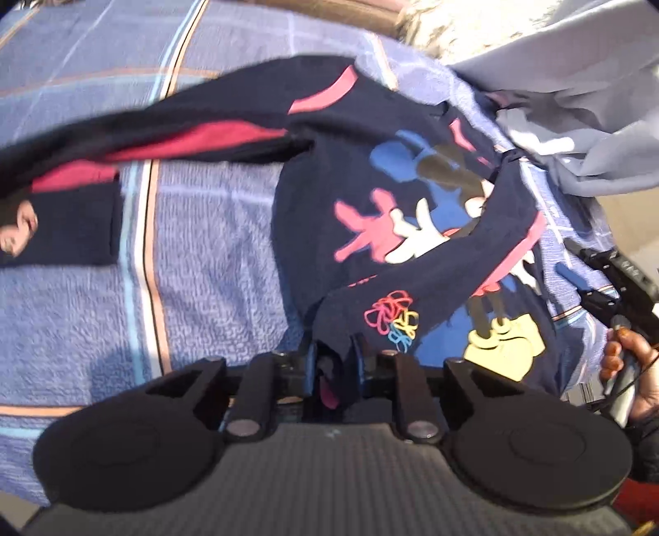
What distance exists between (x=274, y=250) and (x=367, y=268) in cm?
7.3

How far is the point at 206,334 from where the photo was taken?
6.60 inches

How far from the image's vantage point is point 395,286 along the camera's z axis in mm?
233

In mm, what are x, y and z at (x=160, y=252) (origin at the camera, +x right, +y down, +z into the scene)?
(-111, -9, 175)

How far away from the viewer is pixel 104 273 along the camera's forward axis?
15.2 centimetres

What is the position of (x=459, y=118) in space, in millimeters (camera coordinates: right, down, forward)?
(199, -232, 412)

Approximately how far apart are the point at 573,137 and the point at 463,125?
31.1cm

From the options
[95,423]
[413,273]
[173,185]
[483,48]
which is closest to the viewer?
[95,423]

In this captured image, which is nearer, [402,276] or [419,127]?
[402,276]

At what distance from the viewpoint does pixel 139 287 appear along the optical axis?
160mm

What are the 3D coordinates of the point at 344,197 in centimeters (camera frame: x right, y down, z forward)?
(1.0, -5.8, 25.7)

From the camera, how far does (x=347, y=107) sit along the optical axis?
307 mm

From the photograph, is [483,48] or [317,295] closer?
[317,295]

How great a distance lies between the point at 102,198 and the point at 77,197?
23 millimetres

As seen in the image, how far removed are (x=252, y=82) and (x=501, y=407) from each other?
329 mm

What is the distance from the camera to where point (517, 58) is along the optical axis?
37.6cm

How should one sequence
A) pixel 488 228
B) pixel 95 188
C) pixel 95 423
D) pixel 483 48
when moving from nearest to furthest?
pixel 95 423
pixel 95 188
pixel 488 228
pixel 483 48

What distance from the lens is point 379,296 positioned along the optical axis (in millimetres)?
223

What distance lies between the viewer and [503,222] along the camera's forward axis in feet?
1.099

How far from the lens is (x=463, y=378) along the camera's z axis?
80 millimetres

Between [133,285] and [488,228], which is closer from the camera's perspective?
[133,285]

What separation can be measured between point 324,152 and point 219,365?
0.755 ft

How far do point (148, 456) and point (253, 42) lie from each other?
0.433m
